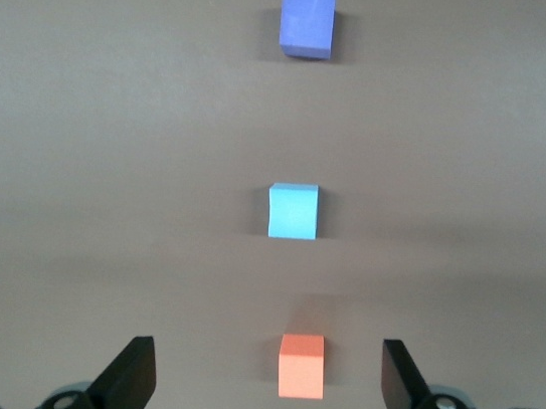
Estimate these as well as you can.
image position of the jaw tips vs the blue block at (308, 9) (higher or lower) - Lower
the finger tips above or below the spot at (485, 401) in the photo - Above
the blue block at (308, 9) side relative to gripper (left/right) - Right
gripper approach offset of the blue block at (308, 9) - 306 millimetres
